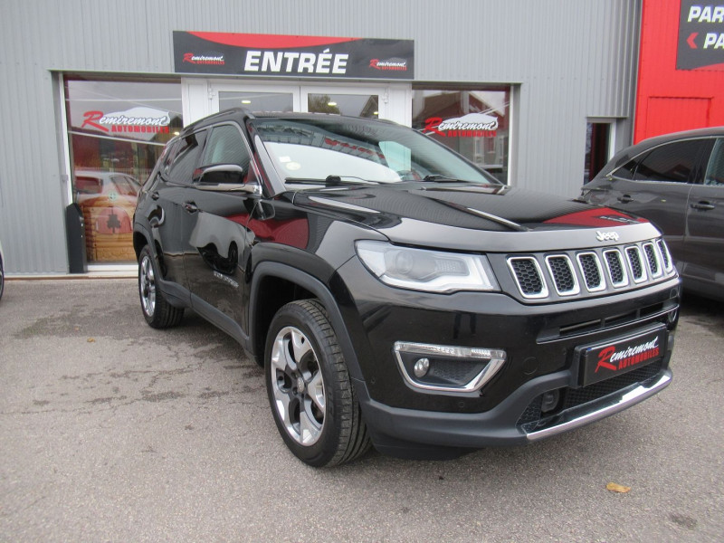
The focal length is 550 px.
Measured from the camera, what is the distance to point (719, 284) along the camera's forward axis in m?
4.44

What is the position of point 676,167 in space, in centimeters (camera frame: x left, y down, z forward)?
(-287, -94, 498)

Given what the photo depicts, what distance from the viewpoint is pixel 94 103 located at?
785 cm

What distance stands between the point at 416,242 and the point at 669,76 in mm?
8356

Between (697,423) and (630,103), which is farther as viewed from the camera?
(630,103)

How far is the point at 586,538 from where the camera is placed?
80.6 inches

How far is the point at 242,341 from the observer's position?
3.08 m

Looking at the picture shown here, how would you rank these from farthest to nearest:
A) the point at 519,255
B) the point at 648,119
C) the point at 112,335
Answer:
1. the point at 648,119
2. the point at 112,335
3. the point at 519,255

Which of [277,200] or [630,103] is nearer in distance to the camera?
[277,200]

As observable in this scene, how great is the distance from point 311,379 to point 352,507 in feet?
1.85

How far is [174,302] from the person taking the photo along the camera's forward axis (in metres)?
4.25

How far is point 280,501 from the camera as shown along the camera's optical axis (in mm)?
2303

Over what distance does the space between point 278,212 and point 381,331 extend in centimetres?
96

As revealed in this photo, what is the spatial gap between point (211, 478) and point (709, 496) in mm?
2158

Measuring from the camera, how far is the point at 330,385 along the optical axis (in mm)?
2238

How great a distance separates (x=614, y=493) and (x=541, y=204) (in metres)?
1.31

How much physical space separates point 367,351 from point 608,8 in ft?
28.0

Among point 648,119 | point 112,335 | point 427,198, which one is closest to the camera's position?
point 427,198

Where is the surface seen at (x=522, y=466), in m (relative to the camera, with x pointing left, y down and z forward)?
(-0.75, 0.91, 2.56)

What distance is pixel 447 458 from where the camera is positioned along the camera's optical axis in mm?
2172

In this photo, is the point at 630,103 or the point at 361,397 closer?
the point at 361,397

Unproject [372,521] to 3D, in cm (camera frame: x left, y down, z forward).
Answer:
(-4, 100, 217)

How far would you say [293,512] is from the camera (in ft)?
7.31
